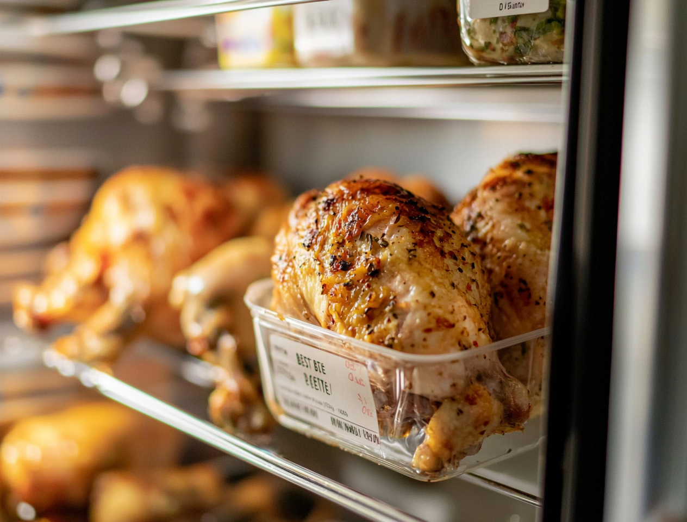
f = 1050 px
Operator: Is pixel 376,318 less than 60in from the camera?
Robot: Yes
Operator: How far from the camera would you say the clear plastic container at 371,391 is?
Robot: About 24.8in
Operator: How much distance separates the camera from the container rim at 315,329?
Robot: About 25.7in
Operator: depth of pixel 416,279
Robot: About 24.1in
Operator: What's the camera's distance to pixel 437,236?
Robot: About 25.1in
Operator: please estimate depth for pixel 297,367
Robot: About 27.2in
